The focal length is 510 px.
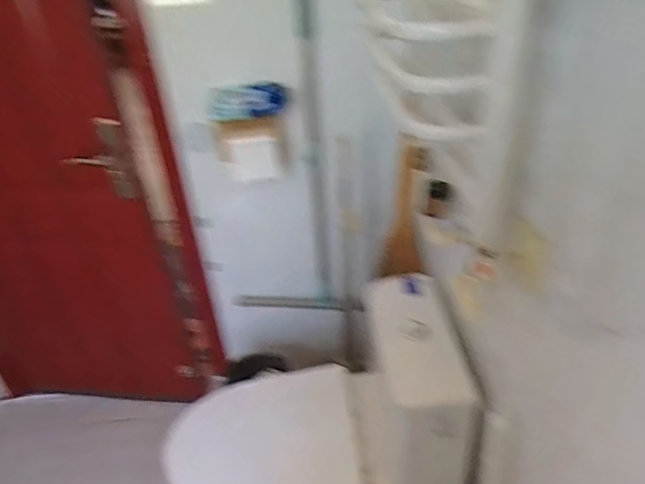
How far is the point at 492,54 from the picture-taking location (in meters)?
0.625

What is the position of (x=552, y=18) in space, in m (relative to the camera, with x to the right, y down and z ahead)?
(0.257, -0.251, 0.572)

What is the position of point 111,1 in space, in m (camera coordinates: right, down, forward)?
(-0.700, -0.799, 1.697)

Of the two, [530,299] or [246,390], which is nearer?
[530,299]

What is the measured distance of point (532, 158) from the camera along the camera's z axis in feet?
2.209

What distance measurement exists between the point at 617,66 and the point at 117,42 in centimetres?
155.4

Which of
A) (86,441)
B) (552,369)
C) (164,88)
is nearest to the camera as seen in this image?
(552,369)

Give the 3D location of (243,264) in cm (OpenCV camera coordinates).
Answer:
(-25.9, 7.3, 166.7)

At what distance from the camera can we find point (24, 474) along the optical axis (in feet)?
5.496

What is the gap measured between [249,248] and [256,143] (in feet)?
1.190

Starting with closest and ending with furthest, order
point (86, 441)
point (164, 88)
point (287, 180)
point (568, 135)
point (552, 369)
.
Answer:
point (568, 135) < point (552, 369) < point (164, 88) < point (287, 180) < point (86, 441)

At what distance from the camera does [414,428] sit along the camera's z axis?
1.052 m

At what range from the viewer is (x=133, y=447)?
71.58 inches

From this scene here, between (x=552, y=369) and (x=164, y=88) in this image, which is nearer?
(x=552, y=369)

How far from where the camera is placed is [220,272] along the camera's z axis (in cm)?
167.3

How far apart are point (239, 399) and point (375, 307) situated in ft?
1.451

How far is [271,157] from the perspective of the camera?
1482 millimetres

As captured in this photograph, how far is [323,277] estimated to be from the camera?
167.3 cm

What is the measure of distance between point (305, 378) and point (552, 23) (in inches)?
42.93

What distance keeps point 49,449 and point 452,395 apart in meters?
1.448

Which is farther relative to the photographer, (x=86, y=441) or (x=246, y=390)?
(x=86, y=441)

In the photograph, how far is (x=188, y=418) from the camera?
4.300 feet

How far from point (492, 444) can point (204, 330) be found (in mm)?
1344
